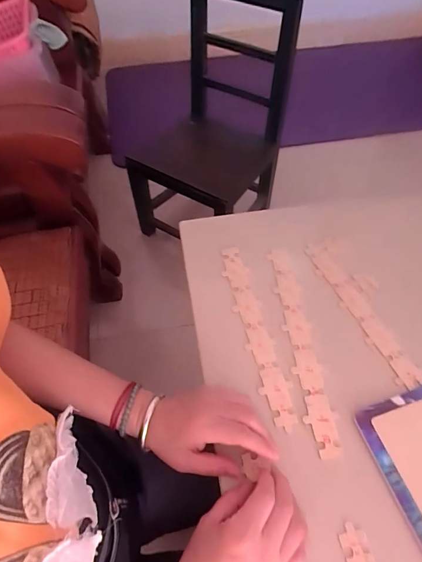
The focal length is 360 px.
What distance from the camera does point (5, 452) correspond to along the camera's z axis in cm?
23.1

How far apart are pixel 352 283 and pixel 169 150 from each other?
113.5 cm

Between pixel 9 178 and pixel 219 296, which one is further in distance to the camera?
pixel 9 178

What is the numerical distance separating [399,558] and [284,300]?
0.279 metres

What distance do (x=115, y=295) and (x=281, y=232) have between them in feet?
2.215

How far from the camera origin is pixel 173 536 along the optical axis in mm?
466

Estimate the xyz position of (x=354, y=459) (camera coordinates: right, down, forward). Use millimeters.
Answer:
(143, 179, 352)

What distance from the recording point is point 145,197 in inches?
43.02

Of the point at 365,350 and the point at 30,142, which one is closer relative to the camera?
the point at 365,350

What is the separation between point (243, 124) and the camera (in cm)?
114.6

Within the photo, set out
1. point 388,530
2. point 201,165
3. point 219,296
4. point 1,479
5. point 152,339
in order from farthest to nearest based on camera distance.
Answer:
point 201,165 > point 152,339 > point 219,296 > point 388,530 > point 1,479

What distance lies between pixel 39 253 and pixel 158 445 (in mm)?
513

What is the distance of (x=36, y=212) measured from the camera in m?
0.853

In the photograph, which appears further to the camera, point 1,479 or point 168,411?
point 168,411

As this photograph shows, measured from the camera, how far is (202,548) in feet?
0.914

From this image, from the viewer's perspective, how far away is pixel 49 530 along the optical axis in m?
0.225

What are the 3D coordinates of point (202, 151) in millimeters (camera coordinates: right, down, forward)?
(-28, -450, 1281)

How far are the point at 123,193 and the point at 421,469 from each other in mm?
1275

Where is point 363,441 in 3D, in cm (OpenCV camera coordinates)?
(15.6, 16.4, 36.0)

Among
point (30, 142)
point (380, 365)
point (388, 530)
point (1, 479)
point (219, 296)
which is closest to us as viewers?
point (1, 479)

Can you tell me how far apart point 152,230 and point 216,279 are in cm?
74.0

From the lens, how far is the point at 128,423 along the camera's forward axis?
0.361m

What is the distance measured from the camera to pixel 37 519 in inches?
8.84
